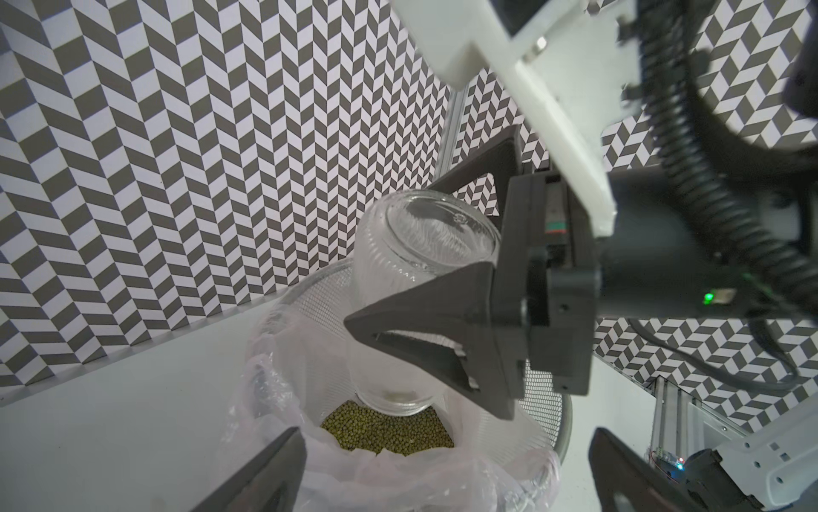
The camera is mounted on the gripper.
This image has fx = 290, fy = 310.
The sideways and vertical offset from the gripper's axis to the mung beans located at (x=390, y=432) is 49 mm left and 243 mm down.
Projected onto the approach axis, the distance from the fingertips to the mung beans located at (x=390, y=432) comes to 173 mm.
